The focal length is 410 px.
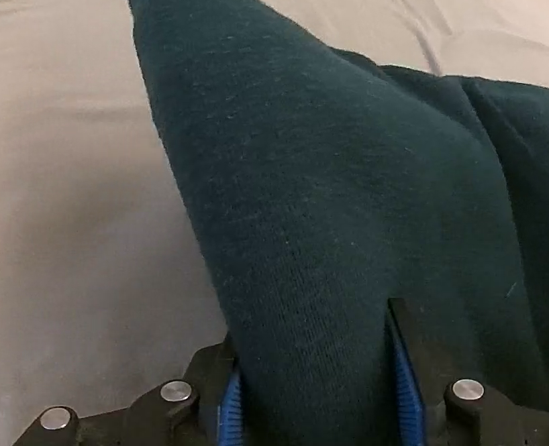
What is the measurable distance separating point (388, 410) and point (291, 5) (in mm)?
473

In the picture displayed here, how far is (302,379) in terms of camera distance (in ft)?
0.295

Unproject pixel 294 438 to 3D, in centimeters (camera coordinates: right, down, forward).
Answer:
(0.4, 5.0, 8.8)

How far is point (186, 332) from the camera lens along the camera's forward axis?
0.261 m

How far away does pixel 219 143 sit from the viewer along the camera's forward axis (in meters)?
0.103

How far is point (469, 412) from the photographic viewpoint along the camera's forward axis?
0.212 ft

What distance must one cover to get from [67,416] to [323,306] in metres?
0.062

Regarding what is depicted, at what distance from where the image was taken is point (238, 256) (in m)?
0.098

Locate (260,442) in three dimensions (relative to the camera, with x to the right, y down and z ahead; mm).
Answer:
(-5, 53, 92)

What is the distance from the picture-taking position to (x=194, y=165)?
10.4 cm

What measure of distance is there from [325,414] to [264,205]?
51mm

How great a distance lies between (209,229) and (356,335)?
4.4cm

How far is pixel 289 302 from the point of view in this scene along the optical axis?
95 millimetres

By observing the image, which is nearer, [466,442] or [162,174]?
[466,442]

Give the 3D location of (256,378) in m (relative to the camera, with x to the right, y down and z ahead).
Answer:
(-0.005, 0.036, 0.093)

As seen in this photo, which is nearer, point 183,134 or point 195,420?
point 195,420

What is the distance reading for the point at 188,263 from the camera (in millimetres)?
283

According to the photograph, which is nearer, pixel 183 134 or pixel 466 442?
pixel 466 442

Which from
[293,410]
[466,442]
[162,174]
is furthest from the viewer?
[162,174]

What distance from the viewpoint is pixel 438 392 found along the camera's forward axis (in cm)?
7.3

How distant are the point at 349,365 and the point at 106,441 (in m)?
0.056

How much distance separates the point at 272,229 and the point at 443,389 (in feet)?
0.174

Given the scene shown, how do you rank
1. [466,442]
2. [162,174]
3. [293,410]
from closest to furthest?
[466,442], [293,410], [162,174]
